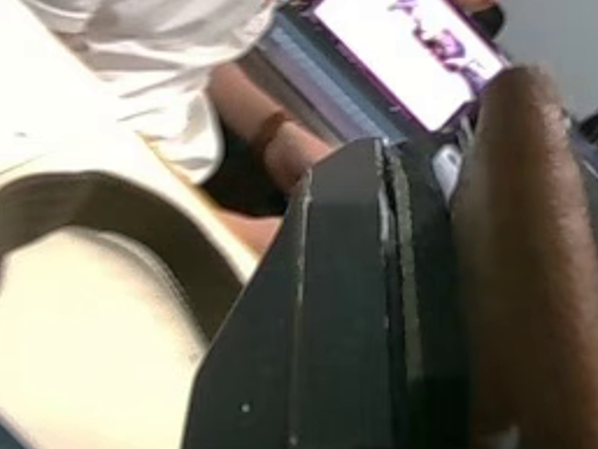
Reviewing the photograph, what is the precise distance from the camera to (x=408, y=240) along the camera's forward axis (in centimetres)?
7.0

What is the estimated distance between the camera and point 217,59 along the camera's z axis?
0.916 metres

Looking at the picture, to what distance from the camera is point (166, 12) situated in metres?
0.869

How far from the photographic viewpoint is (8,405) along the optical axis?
0.278 m

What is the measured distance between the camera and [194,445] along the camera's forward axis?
67 mm

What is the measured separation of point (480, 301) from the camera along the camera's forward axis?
0.063 m

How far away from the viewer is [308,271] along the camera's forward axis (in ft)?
0.227
